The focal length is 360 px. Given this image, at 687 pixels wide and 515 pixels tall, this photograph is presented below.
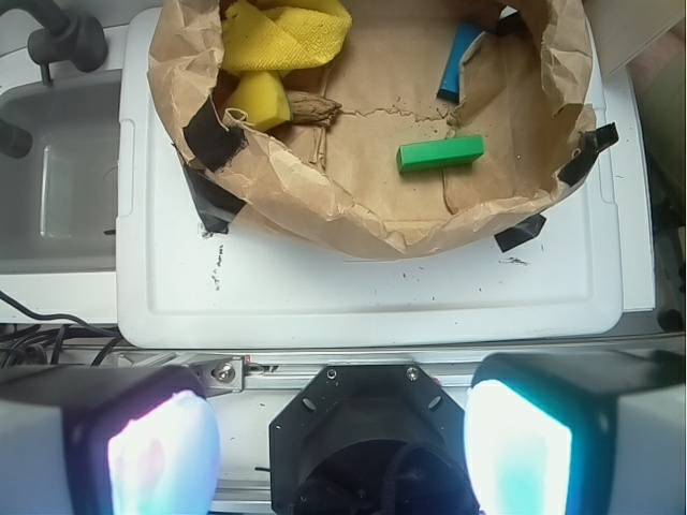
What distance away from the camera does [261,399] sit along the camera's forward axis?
0.913 feet

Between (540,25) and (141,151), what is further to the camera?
(141,151)

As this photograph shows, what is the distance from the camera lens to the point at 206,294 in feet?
0.93

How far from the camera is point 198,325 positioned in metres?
0.28

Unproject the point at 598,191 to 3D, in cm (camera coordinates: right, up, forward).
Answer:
(22.7, 5.9, 28.1)

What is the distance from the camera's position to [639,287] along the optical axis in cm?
27.7

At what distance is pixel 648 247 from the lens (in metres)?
0.28

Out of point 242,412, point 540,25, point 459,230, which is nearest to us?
point 459,230

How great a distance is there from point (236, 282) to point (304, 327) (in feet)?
0.21

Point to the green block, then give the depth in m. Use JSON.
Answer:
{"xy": [439, 155], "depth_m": 0.258}

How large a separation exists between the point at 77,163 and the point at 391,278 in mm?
290

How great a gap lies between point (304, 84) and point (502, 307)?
239mm

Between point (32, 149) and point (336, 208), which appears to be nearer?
point (336, 208)

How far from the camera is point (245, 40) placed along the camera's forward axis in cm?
23.2

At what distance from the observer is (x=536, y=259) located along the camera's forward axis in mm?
278

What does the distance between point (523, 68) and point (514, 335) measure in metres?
0.21

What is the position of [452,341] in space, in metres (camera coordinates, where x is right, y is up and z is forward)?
(0.099, -0.062, 0.276)

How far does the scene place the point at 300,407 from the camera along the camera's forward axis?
262 mm
